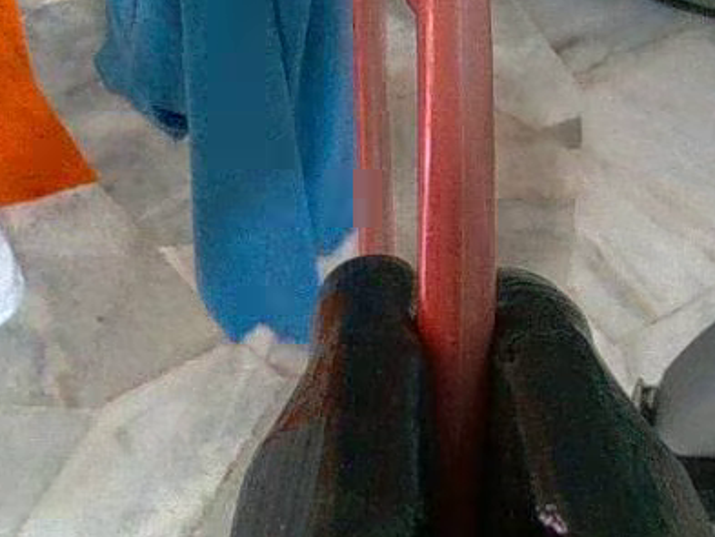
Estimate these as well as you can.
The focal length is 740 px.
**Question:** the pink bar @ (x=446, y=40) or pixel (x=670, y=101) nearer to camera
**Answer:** Pretty sure it's the pink bar @ (x=446, y=40).

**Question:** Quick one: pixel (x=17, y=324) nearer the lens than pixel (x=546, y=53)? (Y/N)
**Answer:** Y.

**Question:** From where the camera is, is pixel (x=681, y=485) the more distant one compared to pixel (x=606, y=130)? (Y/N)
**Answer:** N.

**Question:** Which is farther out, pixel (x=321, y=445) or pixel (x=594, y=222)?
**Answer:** I'd go with pixel (x=594, y=222).

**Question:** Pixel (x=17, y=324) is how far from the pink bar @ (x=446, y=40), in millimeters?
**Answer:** I get 862 millimeters.

